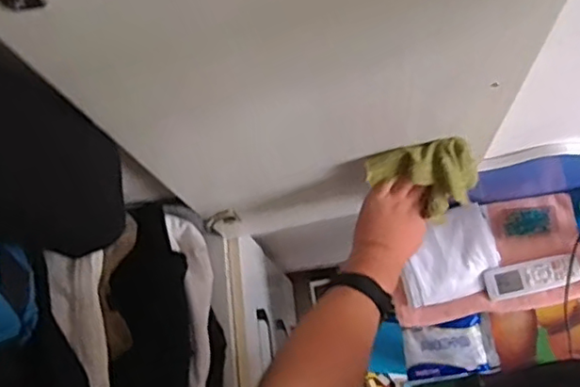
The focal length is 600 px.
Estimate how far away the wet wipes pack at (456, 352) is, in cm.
98.9
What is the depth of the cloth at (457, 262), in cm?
98.6
